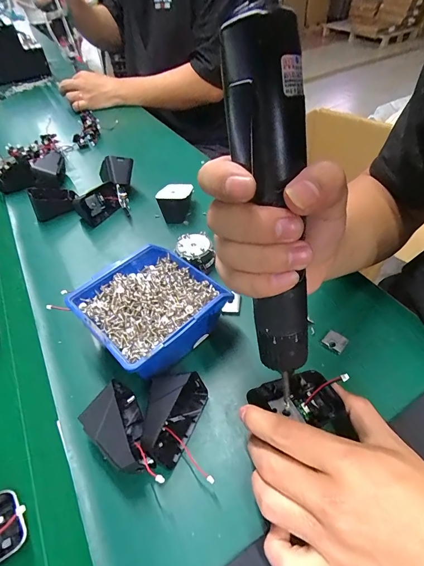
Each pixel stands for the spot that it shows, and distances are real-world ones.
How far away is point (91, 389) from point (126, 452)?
0.088 m

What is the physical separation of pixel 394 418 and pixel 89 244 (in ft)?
1.319

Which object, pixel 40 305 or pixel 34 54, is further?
pixel 34 54

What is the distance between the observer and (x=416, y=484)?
0.603 ft

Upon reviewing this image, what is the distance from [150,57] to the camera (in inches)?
31.81

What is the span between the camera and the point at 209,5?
691 millimetres

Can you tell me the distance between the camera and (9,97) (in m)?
0.927

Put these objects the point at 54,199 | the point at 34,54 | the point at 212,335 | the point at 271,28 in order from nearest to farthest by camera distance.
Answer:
the point at 271,28, the point at 212,335, the point at 54,199, the point at 34,54

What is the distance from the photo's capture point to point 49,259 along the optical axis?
0.423 meters

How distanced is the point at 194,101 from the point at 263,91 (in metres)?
0.795

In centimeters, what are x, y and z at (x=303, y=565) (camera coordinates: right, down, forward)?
(5.3, 16.2, 18.6)

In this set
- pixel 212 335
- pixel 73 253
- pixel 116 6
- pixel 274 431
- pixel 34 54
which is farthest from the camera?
pixel 34 54

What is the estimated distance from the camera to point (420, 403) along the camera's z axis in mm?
271

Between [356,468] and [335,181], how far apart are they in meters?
0.160

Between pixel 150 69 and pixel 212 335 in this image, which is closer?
pixel 212 335

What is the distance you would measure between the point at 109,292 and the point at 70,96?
0.692 metres

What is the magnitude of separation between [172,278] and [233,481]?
0.186 m

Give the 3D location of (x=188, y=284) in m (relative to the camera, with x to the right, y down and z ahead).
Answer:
(-0.024, 0.001, 0.329)

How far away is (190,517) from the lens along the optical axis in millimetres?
233

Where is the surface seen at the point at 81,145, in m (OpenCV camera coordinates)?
(-0.268, -0.281, 0.665)

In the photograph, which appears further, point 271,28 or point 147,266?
point 147,266

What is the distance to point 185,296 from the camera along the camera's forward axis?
318mm

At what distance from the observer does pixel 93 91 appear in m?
0.777
